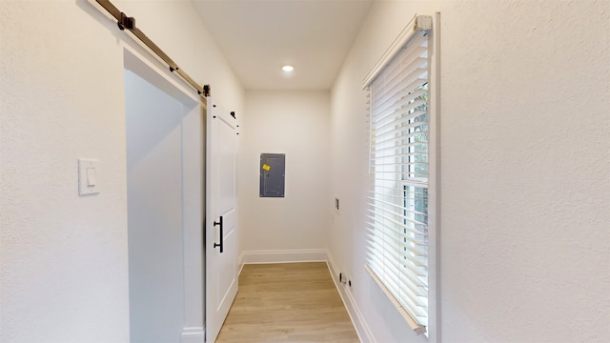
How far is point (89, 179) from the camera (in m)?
0.85
